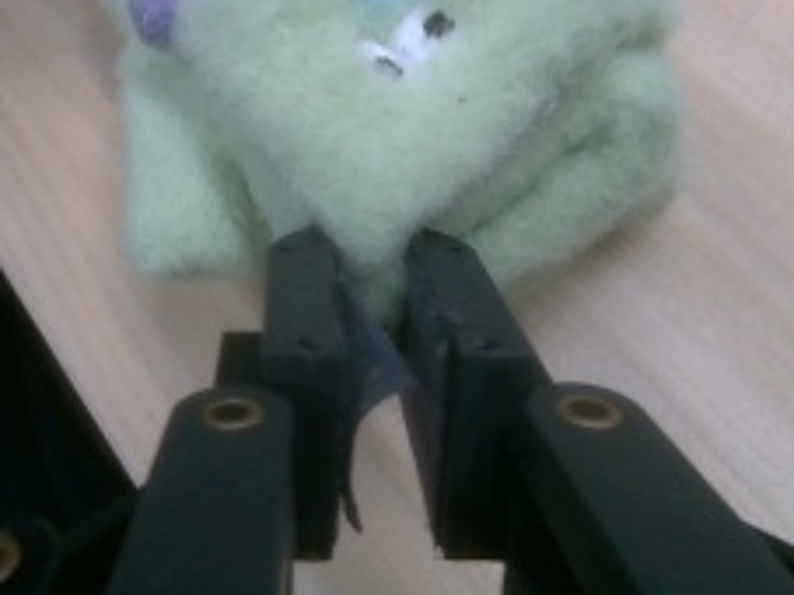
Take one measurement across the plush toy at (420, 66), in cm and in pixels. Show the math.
Real span ≈ 8.3 cm
Edges: (124, 66), (666, 66)
Apparent span = 666 - 124 = 542 px
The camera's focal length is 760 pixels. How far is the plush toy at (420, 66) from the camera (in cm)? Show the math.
Distance = focal length · real span / apparent span = 760 · 8.3 / 542 = 11.6 cm
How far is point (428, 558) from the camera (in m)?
0.125
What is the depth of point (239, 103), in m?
0.093
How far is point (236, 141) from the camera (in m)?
0.097
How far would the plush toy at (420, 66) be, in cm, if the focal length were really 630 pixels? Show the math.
Distance = focal length · real span / apparent span = 630 · 8.3 / 542 = 9.6 cm
